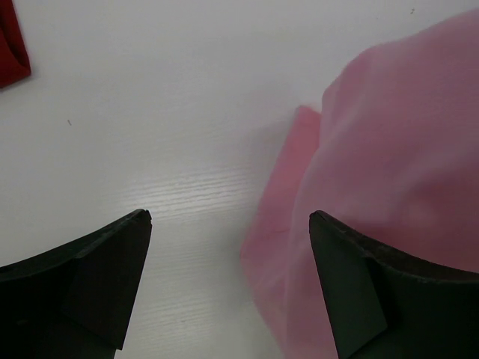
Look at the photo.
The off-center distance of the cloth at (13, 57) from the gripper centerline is 21.3cm to the left.
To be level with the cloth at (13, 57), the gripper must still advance 18.9cm.
